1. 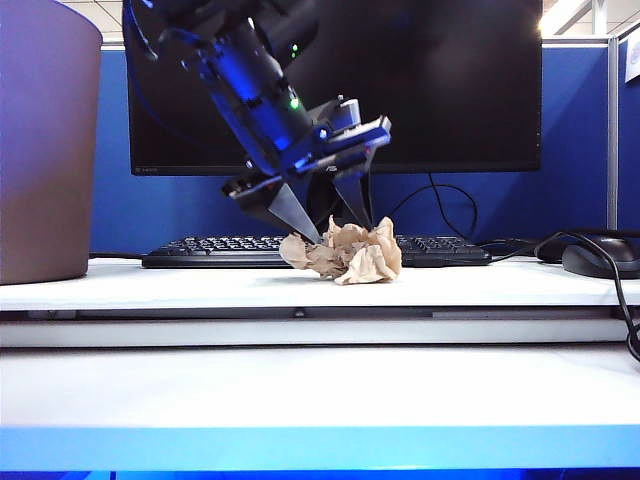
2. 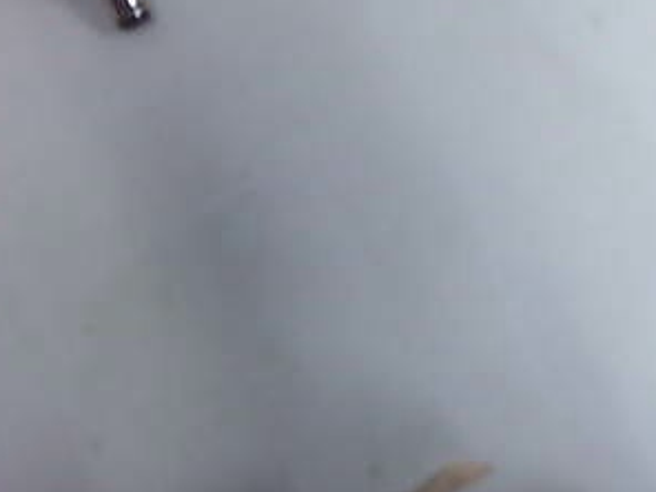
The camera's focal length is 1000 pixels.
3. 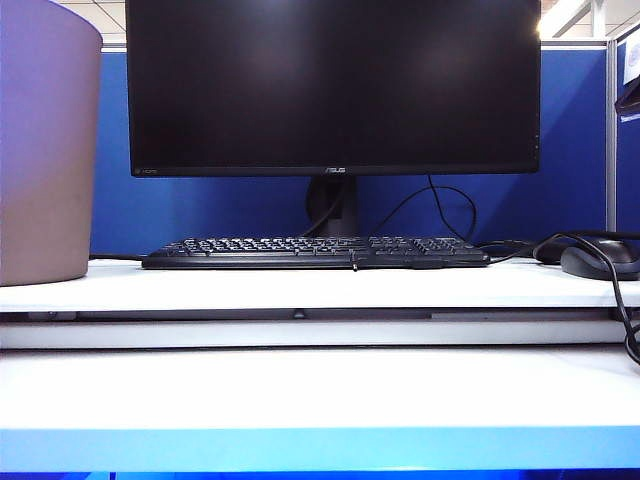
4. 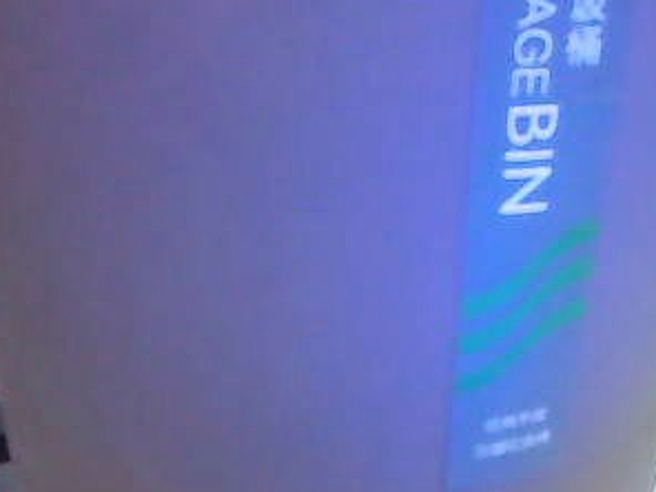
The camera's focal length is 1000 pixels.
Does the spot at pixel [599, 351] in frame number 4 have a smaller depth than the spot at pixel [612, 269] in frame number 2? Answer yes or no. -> No.
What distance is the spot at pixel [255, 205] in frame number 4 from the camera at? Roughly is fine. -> Approx. 16 cm.
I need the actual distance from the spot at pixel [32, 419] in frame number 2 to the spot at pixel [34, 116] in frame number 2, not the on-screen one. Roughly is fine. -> Approx. 4 cm.
